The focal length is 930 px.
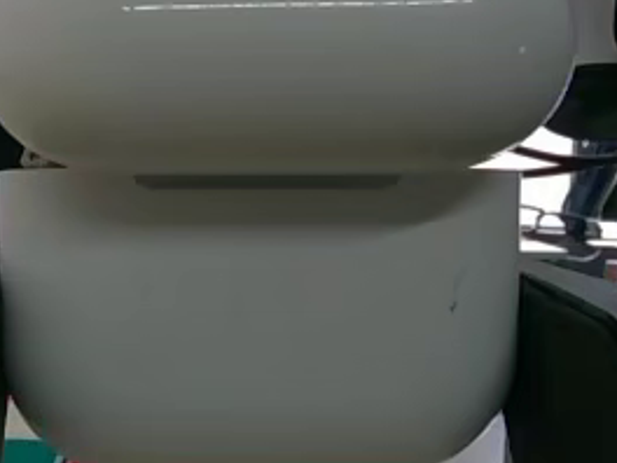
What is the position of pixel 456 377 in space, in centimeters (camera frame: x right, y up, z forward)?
(1.3, -1.4, 8.8)

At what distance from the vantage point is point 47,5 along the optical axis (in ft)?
0.24

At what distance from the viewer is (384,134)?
7.8 centimetres

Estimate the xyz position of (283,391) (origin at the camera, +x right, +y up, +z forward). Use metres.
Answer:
(-0.003, -0.015, 0.086)

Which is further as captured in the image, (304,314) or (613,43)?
(613,43)

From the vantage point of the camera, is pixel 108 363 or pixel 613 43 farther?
pixel 613 43

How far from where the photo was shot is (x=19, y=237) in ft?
0.28

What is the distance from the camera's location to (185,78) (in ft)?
0.24

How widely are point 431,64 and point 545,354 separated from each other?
0.100 feet

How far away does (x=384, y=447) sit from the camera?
0.289 ft

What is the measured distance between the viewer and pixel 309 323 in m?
0.09

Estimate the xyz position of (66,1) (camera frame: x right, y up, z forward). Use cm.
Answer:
(-1.9, 1.8, 7.2)

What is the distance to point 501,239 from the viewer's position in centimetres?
8.9

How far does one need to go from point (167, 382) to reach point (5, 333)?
1.7 centimetres

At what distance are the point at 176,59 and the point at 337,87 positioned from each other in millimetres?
13

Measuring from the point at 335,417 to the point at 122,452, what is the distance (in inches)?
0.81

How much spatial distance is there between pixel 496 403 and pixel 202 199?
3.4 centimetres

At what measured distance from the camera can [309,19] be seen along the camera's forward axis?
7.4 centimetres

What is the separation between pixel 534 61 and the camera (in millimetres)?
77

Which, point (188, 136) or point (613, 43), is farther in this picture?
point (613, 43)
